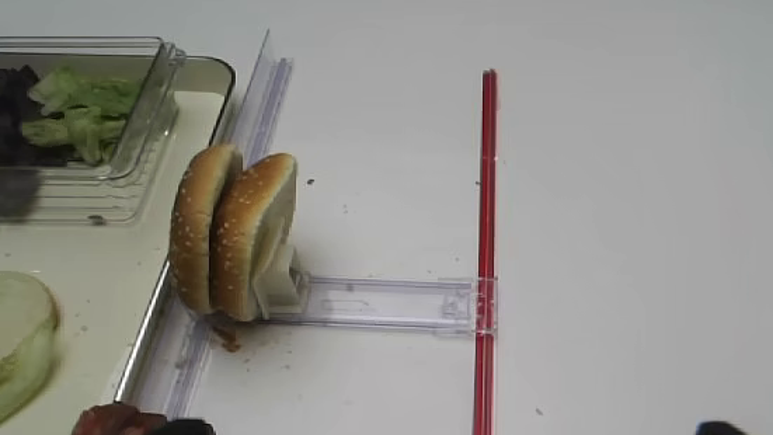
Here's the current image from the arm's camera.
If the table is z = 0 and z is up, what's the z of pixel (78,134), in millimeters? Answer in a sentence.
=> Pixel (78,134) is 23 mm above the table.
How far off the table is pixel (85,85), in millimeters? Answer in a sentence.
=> Pixel (85,85) is 29 mm above the table.
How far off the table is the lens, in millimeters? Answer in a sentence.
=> The lens's height over the table is 336 mm.
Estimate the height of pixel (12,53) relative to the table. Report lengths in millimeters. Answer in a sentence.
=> Relative to the table, the height of pixel (12,53) is 40 mm.
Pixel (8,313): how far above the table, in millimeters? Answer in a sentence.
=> Measured up from the table, pixel (8,313) is at 15 mm.
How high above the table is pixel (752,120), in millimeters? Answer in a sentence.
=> Pixel (752,120) is 0 mm above the table.
